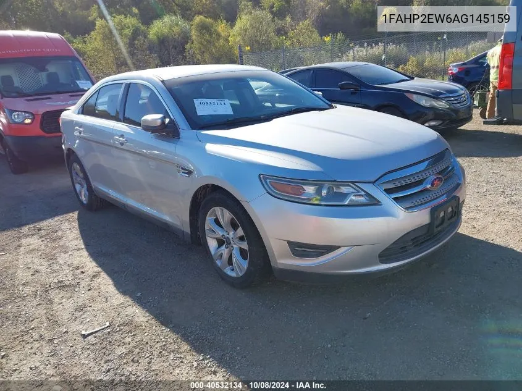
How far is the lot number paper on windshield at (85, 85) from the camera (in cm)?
861.7
